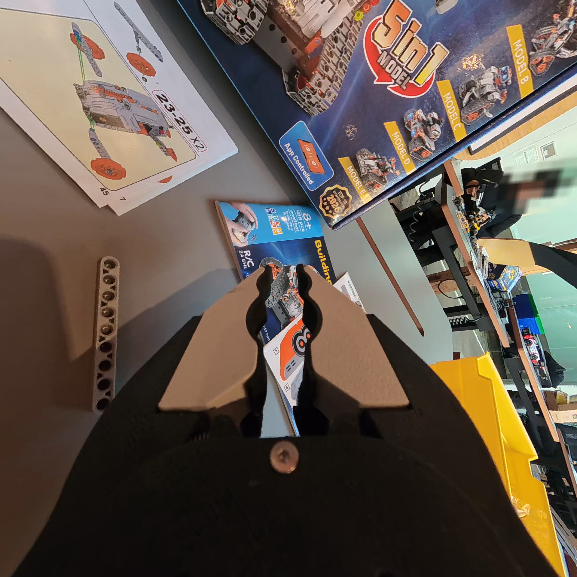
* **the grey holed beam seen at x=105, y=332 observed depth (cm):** 11.7
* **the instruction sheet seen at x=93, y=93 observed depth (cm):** 13.9
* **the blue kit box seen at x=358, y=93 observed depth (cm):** 19.0
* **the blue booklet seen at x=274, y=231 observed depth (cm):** 21.5
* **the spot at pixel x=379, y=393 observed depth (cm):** 6.7
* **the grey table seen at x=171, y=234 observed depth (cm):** 15.3
